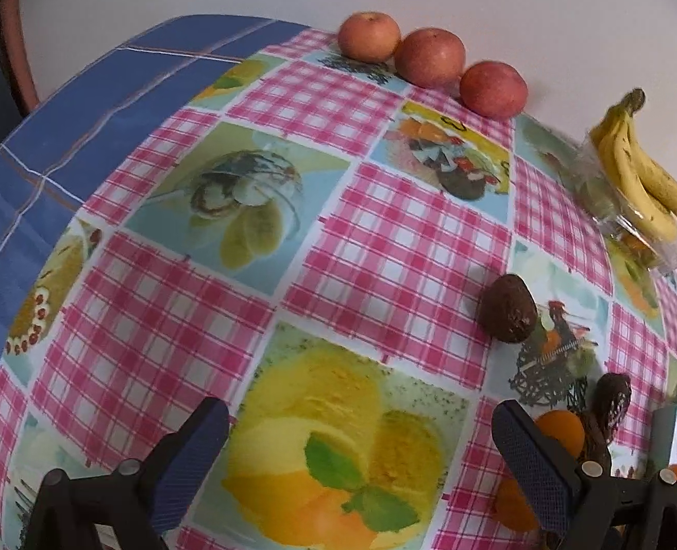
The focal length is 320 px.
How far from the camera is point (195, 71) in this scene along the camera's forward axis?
10.09 inches

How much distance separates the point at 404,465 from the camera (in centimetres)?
13.1

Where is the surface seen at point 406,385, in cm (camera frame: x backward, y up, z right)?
(-15.1, -5.6, 3.4)

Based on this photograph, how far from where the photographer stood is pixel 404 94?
27.5 centimetres

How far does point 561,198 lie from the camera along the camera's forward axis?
25.2cm

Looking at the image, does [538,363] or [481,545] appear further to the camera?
[538,363]

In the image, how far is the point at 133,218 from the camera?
0.556ft

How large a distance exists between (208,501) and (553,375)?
21.5 cm

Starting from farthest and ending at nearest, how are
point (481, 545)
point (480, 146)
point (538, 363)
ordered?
1. point (480, 146)
2. point (538, 363)
3. point (481, 545)

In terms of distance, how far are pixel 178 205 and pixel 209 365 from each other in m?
0.103

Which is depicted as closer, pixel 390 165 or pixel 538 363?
pixel 538 363

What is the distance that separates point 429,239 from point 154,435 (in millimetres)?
192

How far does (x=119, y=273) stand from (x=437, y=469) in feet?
0.673

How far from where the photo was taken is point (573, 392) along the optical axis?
162 mm

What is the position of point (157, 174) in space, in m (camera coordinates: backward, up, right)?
(-0.187, 0.072, -0.126)

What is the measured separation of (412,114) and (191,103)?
196 millimetres

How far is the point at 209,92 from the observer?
23.6 cm

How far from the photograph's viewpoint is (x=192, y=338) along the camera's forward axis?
5.69 inches

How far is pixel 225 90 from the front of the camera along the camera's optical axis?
23.8 centimetres

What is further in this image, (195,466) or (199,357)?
(199,357)

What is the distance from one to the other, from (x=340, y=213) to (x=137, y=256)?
12.6 centimetres

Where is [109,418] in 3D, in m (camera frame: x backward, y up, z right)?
(-0.117, -0.068, -0.118)

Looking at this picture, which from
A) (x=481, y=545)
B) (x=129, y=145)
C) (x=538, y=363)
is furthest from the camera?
(x=129, y=145)
